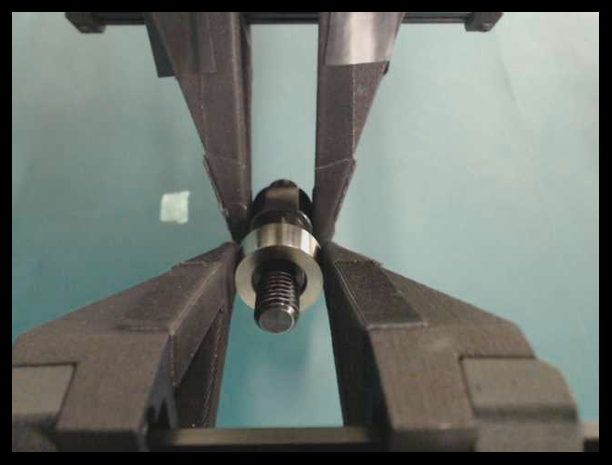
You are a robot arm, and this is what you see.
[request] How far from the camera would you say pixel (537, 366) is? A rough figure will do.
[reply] ~0.07m
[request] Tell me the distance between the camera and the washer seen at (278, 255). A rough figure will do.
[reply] ~0.15m
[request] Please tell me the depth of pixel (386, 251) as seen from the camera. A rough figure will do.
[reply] ~0.26m
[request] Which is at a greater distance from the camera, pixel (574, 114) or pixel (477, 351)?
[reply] Pixel (574, 114)
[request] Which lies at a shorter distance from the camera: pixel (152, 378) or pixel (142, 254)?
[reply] Pixel (152, 378)
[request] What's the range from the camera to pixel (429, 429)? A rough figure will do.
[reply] ~0.07m
